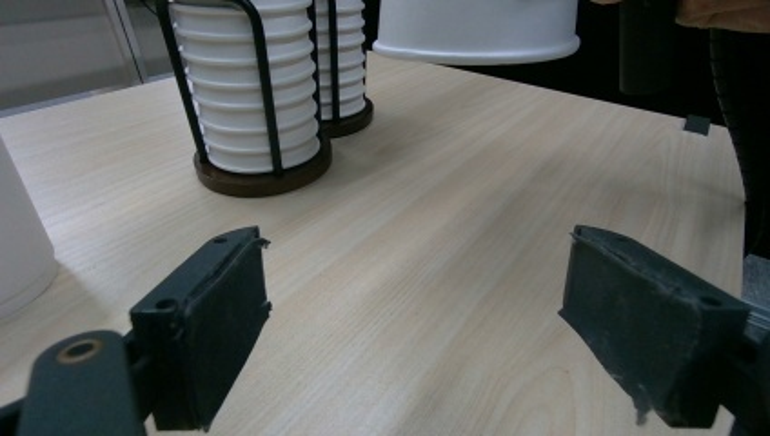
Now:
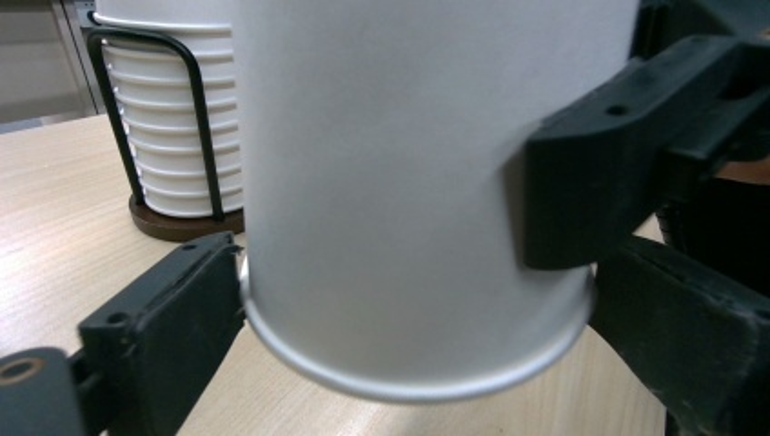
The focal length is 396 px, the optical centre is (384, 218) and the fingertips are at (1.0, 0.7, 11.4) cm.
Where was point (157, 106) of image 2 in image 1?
[220, 62]
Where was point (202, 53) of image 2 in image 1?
[264, 7]
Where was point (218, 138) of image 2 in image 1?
[279, 94]
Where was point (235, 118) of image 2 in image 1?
[295, 73]
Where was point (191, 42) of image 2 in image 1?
out of view
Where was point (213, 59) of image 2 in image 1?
[274, 13]
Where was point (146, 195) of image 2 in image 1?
[209, 152]
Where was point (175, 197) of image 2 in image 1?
[237, 153]
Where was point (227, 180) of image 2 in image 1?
[287, 136]
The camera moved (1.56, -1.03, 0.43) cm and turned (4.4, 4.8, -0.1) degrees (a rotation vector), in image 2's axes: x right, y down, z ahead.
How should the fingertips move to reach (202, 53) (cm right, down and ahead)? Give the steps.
In image 1: (264, 7)
Lens distortion: small
With the camera's turn undone = (264, 7) rotated by (-4.4, -4.8, 0.1) degrees = (232, 39)
Disparity in x = 232 - 202 = 30 px
Pixels from centre = 232 - 384 = -152 px
Depth = (focal length * move right - pixels from centre * move ahead) / disparity = (396 * 1.56 - (-152) * 0.43) / 30 = (617.76 - (-65.36)) / 30 = 683.12 / 30 = 22.8 cm
Right of the camera: about -10.6 cm
Down from the camera: about -9.6 cm
From the fingertips = (right, down, depth) - fingertips = (-10.6, -9.6, 22.8) - (1.0, 0.7, 11.4) = (-11.6, -10.3, 11.4) cm
Between the fingers? no
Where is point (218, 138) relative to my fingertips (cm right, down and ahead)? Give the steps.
In image 1: (279, 94)
Lens distortion: small
With the camera's turn undone = (279, 94) rotated by (-4.4, -4.8, 0.1) degrees = (245, 124)
Disparity in x = 245 - 218 = 27 px
Pixels from centre = 245 - 384 = -139 px
Depth = (focal length * move right - pixels from centre * move ahead) / disparity = (396 * 1.56 - (-139) * 0.43) / 27 = (617.76 - (-59.77)) / 27 = 677.53 / 27 = 25.1 cm
Right of the camera = (x - centre x) * depth / focal length = (218 - 384) * 25.1 / 396 = -10.5 cm
Down from the camera = (y - centre y) * depth / focal length = (138 - 218) * 25.1 / 396 = -5.1 cm
From the fingertips = (right, down, depth) - fingertips = (-10.5, -5.1, 25.1) - (1.0, 0.7, 11.4) = (-11.5, -5.8, 13.7) cm
Between the fingers? no
